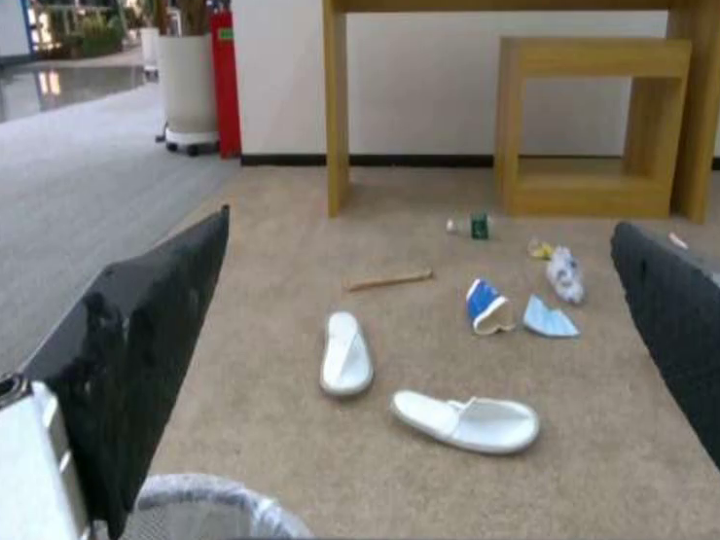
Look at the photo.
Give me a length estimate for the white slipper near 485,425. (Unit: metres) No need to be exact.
I make the white slipper near 485,425 about 0.24 metres.
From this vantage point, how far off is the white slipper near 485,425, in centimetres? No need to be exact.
The camera is 79 centimetres from the white slipper near 485,425.
